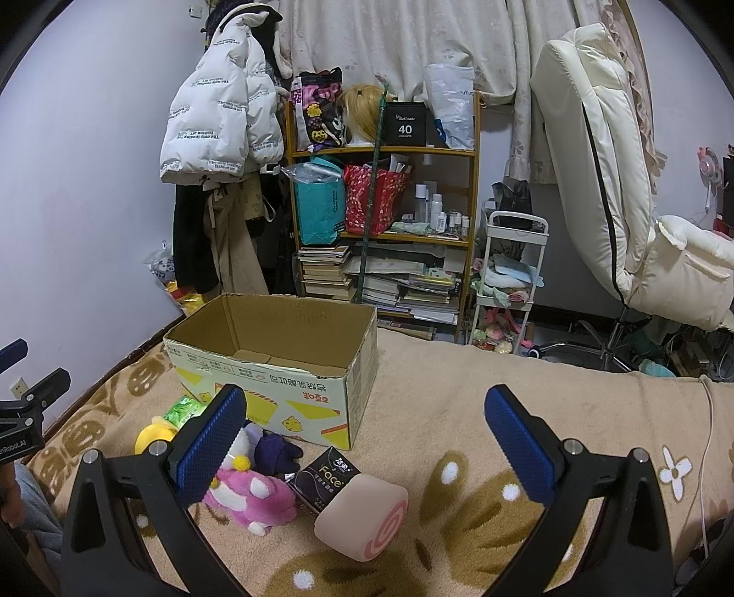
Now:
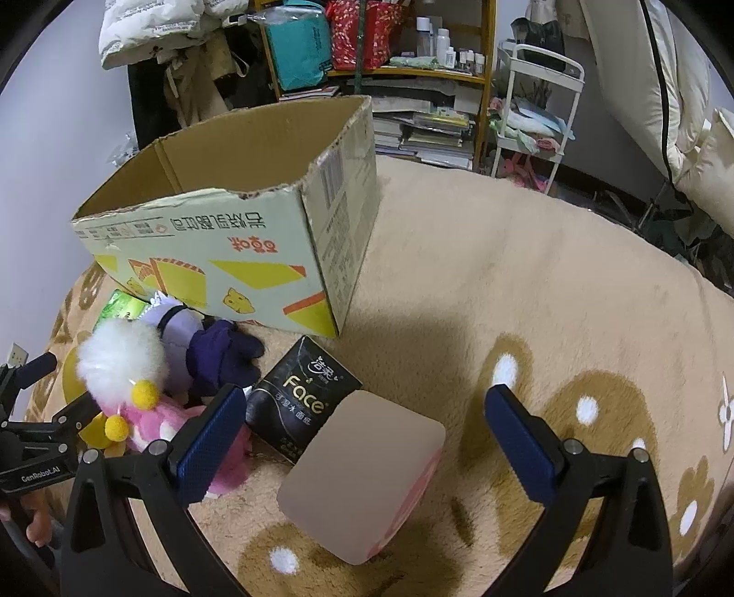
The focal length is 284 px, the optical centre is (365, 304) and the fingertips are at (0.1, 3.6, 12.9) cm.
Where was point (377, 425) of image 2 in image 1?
[370, 486]
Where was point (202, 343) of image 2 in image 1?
[266, 444]
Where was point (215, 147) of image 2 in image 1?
[270, 315]
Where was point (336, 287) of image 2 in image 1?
[352, 422]
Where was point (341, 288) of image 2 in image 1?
[354, 422]
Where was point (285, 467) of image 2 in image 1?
[313, 516]
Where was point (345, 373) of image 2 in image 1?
[353, 467]
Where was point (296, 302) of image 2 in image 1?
[330, 428]
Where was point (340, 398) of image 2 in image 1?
[350, 479]
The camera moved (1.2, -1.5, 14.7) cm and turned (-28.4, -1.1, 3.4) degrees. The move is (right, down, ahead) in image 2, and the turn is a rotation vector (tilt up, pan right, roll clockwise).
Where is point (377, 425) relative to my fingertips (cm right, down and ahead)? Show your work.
Match in image 1: (370, 486)
Lens distortion: too large to triangulate
Estimated depth ≈ 12.2 cm
Right of the camera ≈ 0.5 cm
Down from the camera ≈ 5.5 cm
From the fingertips = (right, down, depth) - fingertips = (0.5, 5.5, 12.2) - (0.1, 3.6, 12.9) = (0.4, 1.9, -0.7) cm
Would closing now pinch that exact spot? maybe
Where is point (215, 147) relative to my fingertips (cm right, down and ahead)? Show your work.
Match in image 1: (270, 315)
Lens distortion: too large to triangulate
Estimated depth ≈ 22.4 cm
Right of the camera ≈ -15.1 cm
Down from the camera ≈ -15.8 cm
From the fingertips = (right, down, depth) - fingertips = (-15.1, -15.8, 22.4) - (0.1, 3.6, 12.9) = (-15.2, -19.4, 9.5) cm
Would closing now pinch that exact spot? no
